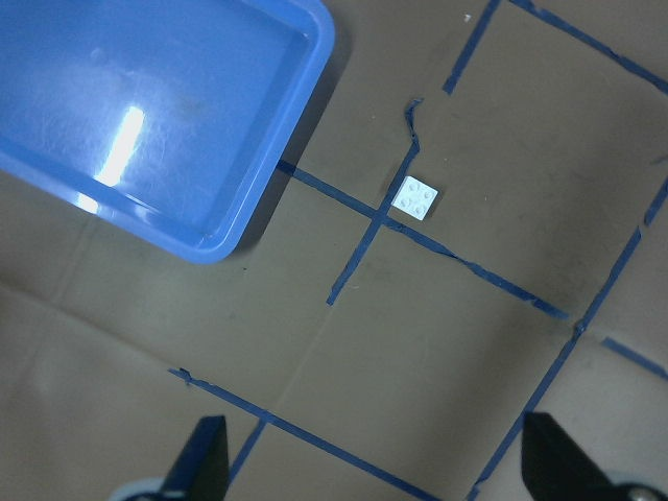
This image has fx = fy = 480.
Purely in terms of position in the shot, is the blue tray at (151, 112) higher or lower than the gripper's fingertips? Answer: Higher.
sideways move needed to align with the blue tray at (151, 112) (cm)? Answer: 19.1 centimeters left.
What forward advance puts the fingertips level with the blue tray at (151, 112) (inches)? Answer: 12.7 inches.
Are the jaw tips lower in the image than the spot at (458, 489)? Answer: No.
